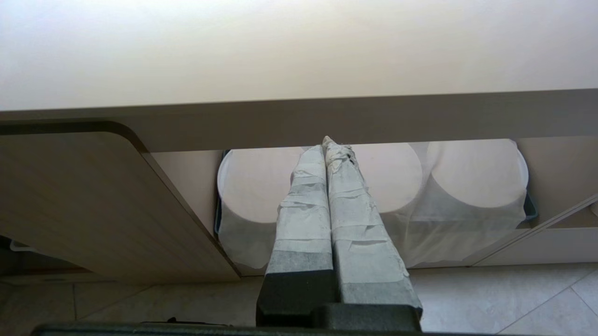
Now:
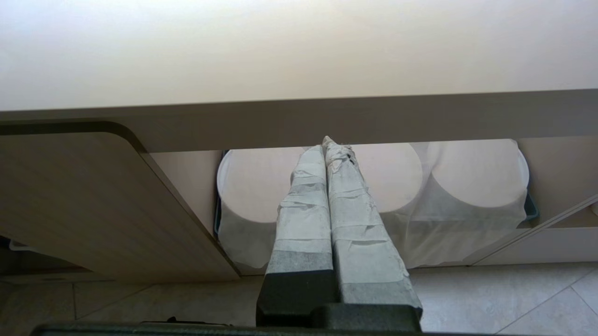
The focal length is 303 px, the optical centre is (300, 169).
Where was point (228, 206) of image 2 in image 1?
[228, 206]
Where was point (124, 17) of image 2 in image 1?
[126, 18]
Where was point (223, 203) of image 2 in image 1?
[223, 204]
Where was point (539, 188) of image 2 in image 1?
[538, 189]
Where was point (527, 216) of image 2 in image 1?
[526, 217]
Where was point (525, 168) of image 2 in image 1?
[525, 169]
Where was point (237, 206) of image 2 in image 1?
[237, 207]
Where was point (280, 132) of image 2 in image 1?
[280, 132]
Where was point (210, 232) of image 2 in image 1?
[210, 233]
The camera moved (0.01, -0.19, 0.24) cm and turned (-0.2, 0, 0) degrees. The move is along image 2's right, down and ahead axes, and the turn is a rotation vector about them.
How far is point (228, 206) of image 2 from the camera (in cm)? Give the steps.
Match in image 1: (228, 206)
Lens distortion: small
With the camera's turn undone = (228, 206) rotated by (0.2, 0, 0) degrees = (228, 205)
Disparity in y = 205 − 206 = -1 px, too small to triangulate
Depth ≈ 68.2 cm
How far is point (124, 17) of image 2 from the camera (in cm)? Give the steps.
Match in image 1: (126, 18)
Lens distortion: small
With the camera's turn undone = (126, 18) rotated by (0.2, 0, 0) degrees = (126, 17)
Disparity in x = 126 − 124 = 2 px, too small to triangulate
Depth ≈ 36.5 cm
